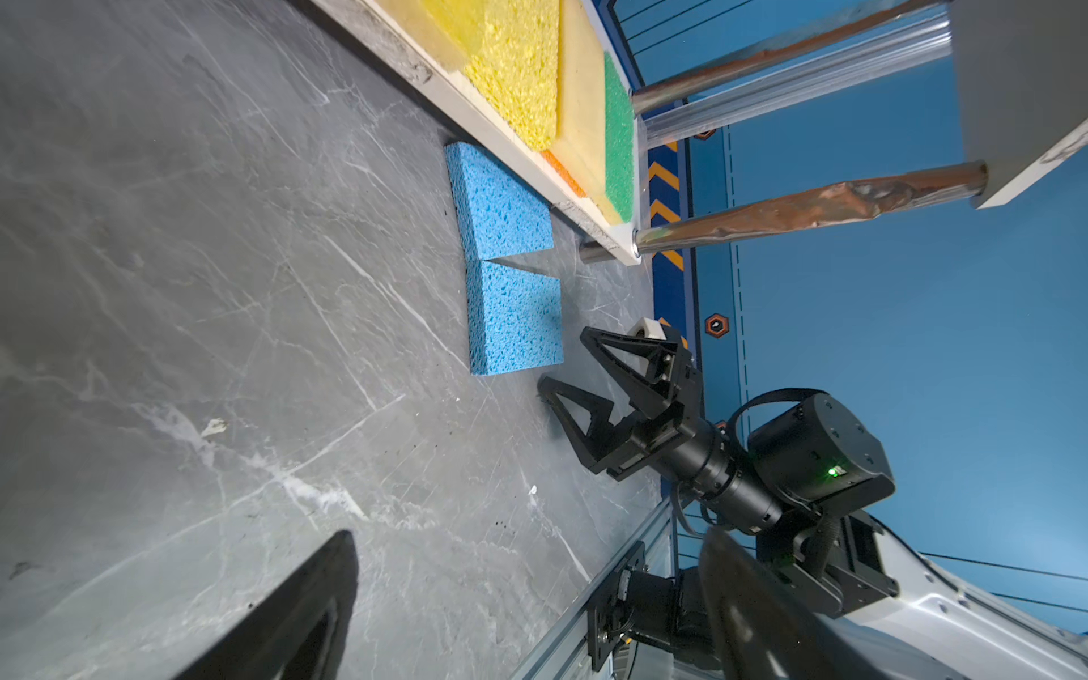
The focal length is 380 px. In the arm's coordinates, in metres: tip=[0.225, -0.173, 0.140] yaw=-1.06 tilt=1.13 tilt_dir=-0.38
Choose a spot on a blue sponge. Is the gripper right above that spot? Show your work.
Blue sponge: pixel (514, 318)
Going straight down, the gripper lands at: (260, 490)
Gap right in the picture ≈ 0.163 m
Gap up in the picture ≈ 0.092 m
Picture right, in the arm's axes = (cos(yaw), sin(yaw)) = (cos(-1.06), sin(-1.06)) = (0.489, -0.872)
Picture up, in the arm's axes = (-sin(yaw), cos(yaw)) = (0.872, 0.489)
Move = gap right × picture right + gap up × picture up = 0.163 × (0.489, -0.872) + 0.092 × (0.872, 0.489) = (0.160, -0.097) m
Target = tip + move = (0.225, -0.173) + (0.160, -0.097) = (0.385, -0.270) m
Length of the move = √(0.160² + (-0.097)²) = 0.187 m
Lined up (within 0.02 m)? 0.187 ≥ 0.02, so no
